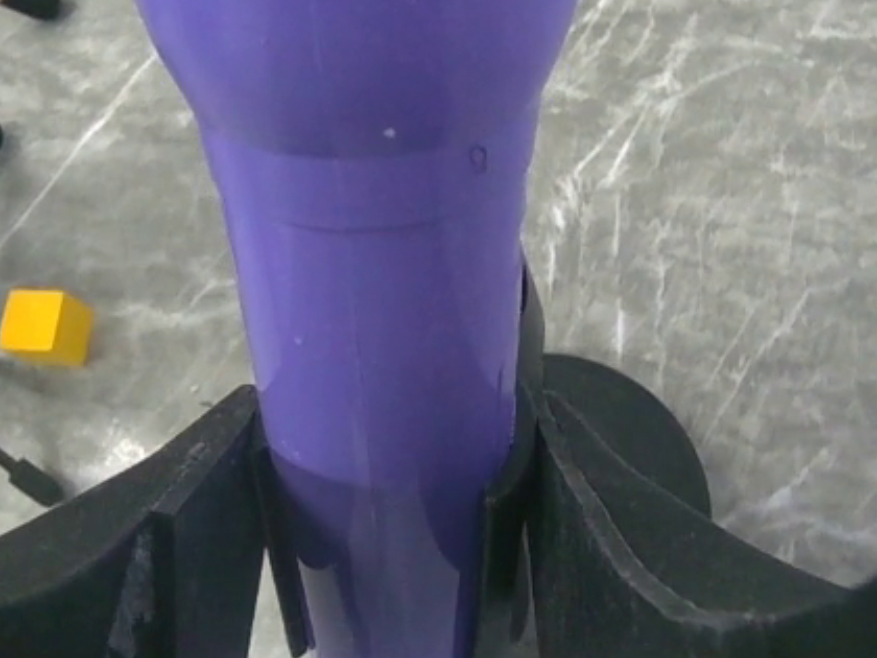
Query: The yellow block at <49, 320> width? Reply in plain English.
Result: 0.034 m, roughly.
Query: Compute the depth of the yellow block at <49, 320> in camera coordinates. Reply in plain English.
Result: Somewhere near 0.363 m.
